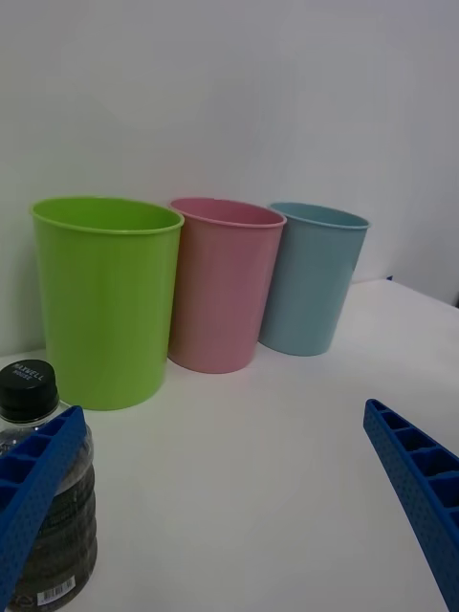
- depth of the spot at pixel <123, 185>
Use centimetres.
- The camera is 52 centimetres from the spot at pixel <123, 185>.
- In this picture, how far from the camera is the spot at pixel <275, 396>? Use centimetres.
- Its depth is about 53 centimetres.
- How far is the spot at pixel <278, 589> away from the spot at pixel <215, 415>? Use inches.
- 8 inches or so.
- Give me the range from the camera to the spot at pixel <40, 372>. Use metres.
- Approximately 0.22 metres.
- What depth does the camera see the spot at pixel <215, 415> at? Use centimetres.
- About 48 centimetres from the camera.
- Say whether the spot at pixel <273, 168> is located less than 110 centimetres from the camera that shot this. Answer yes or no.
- yes
